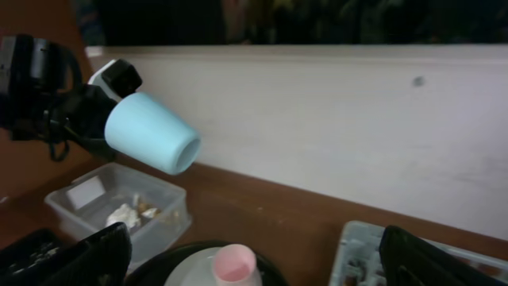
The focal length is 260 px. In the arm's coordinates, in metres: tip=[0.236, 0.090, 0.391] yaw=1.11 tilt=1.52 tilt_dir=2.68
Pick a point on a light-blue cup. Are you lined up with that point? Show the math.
Light-blue cup: pixel (147, 132)
Going straight down, the gripper lands: below the image
Error right in the image ≈ -0.118 m
Error up in the image ≈ 0.185 m
Image right, in the arm's axes = (cos(yaw), sin(yaw)) = (cos(1.11), sin(1.11)) = (0.445, 0.896)
Image up, in the arm's axes = (-sin(yaw), cos(yaw)) = (-0.896, 0.445)
Move = error right × image right + error up × image up = -0.118 × (0.445, 0.896) + 0.185 × (-0.896, 0.445) = (-0.218, -0.023) m
Goal = tip + move = (0.236, 0.090) + (-0.218, -0.023) = (0.018, 0.067) m
Length of the move = √((-0.218)² + (-0.023)²) = 0.219 m
Lined up (within 0.02 m)? 0.219 ≥ 0.02, so no
